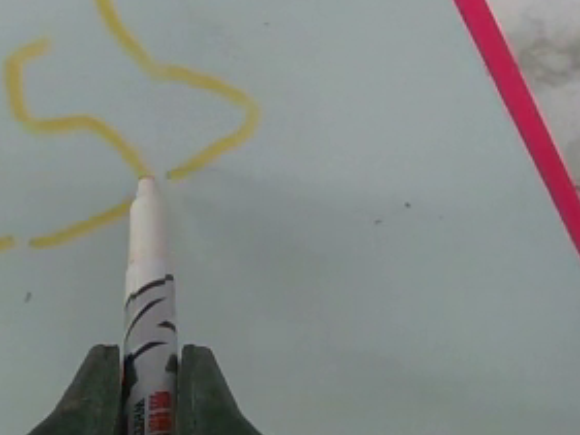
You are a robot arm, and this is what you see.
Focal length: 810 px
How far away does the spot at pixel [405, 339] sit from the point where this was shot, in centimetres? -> It's roughly 23.2cm from the lens.
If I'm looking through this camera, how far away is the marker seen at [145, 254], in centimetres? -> The depth is 15.9cm.
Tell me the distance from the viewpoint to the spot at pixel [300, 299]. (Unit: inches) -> Looks like 8.6in.
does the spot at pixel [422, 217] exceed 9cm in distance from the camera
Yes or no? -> yes
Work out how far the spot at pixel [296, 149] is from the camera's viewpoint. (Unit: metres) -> Looks like 0.198m.
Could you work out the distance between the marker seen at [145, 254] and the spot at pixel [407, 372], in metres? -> Best guess: 0.108m.
